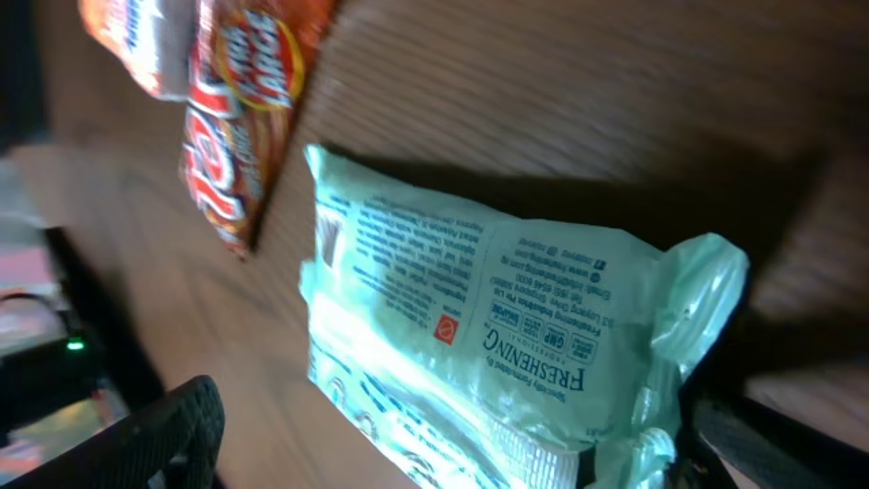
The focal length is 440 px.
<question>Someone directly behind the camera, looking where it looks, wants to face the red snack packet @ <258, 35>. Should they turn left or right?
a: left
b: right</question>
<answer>a</answer>
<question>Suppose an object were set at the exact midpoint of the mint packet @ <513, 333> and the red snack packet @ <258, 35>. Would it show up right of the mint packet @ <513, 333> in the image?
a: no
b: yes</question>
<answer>a</answer>
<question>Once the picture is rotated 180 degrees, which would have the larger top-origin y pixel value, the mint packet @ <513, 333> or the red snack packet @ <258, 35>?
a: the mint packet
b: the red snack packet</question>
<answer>b</answer>
